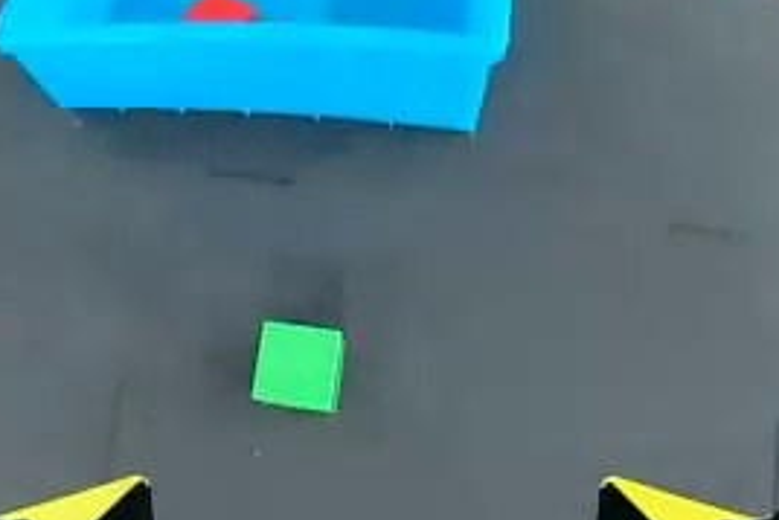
Not the length, the width: how wide is the green cube at (300, 367)?
A) 5.7 centimeters
B) 1.8 centimeters
C) 3.2 centimeters
D) 1.0 centimeters
C) 3.2 centimeters
What distance separates the blue plastic box from the camera?
A) 100.9 centimeters
B) 46.4 centimeters
C) 219.2 centimeters
D) 21.4 centimeters
D) 21.4 centimeters
Given the green cube at (300, 367) and the red cube at (222, 7), return the one closer to the camera.
A) the green cube
B) the red cube
A) the green cube
